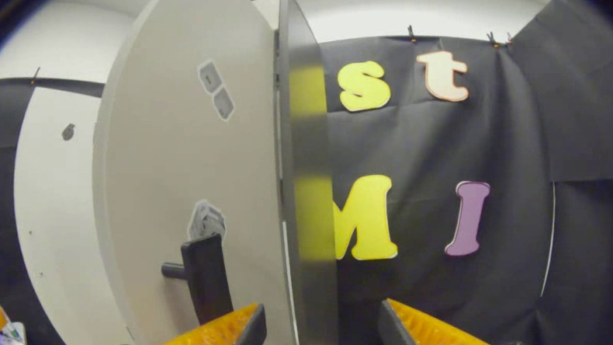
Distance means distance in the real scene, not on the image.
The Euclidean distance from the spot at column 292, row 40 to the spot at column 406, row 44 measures 30.6 in.
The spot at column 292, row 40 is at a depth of 14.3 in.
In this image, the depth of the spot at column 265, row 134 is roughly 11.7 in.
